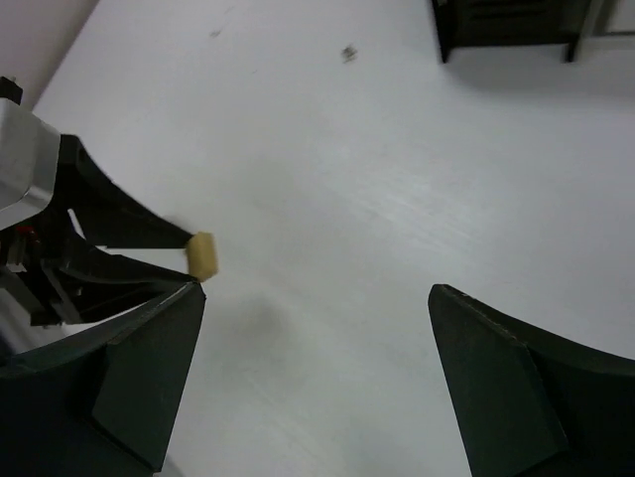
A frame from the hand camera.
<question>What distance is the point at 337,308 from the camera at? Measure in cm. Round it.</question>
<answer>Seen from the camera, the point at 337,308 lies at a depth of 34 cm.</answer>
<question>What distance is the point at 226,114 from the camera at? Measure in cm. Round it.</question>
<answer>Seen from the camera, the point at 226,114 lies at a depth of 45 cm.</answer>
<question>What distance is the point at 278,250 from the camera at? Measure in cm. Round it.</question>
<answer>Seen from the camera, the point at 278,250 lies at a depth of 38 cm.</answer>
<question>What distance is the point at 101,40 from the camera at? Measure in cm. Round it.</question>
<answer>Seen from the camera, the point at 101,40 lies at a depth of 60 cm.</answer>
<question>What distance is the point at 444,143 from the camera at? Measure in cm. Round it.</question>
<answer>Seen from the camera, the point at 444,143 lies at a depth of 34 cm.</answer>
<question>What distance is the point at 98,106 from the camera at? Measure in cm. Round it.</question>
<answer>Seen from the camera, the point at 98,106 lies at a depth of 55 cm.</answer>
